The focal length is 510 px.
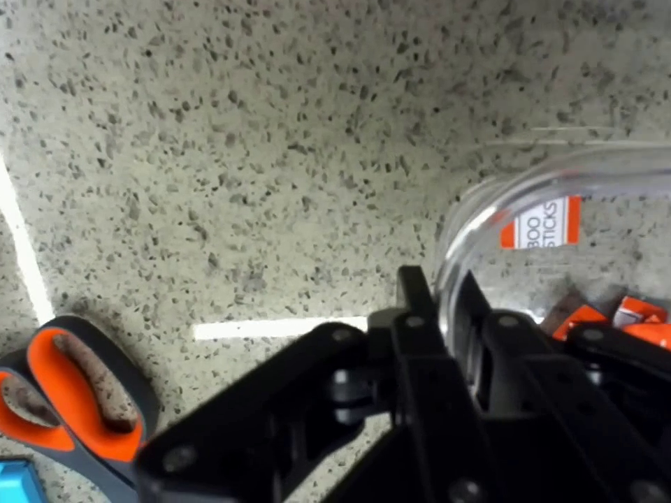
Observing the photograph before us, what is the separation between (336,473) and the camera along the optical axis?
11.6 centimetres

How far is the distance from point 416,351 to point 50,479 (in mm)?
241

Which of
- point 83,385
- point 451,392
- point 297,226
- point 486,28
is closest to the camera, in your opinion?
point 451,392

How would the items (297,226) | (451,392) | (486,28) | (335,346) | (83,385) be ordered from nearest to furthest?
(451,392)
(335,346)
(486,28)
(297,226)
(83,385)

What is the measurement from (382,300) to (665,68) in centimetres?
13.1

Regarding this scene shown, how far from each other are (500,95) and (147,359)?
185 millimetres

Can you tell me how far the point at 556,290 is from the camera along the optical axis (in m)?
0.205

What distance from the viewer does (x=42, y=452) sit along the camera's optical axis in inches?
9.40

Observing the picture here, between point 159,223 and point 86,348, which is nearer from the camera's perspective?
point 159,223

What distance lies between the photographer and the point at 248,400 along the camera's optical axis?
0.098m

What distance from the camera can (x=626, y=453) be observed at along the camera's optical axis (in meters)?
0.075

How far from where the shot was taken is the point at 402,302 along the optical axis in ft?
0.498

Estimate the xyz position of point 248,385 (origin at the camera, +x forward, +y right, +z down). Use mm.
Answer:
(103, -17, 27)

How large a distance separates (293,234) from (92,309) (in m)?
0.098

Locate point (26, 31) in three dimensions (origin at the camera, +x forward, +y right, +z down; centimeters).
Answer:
(19.1, -11.4, -8.1)

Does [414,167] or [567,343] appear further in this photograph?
[414,167]

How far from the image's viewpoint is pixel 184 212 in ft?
0.685

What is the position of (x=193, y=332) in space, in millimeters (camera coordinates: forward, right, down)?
(227, -62, 36)

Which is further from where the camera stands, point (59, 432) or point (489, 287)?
point (59, 432)

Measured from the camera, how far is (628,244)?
0.196 meters

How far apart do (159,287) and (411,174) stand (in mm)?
116

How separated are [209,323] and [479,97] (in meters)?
0.143

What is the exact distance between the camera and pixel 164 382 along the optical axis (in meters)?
0.237
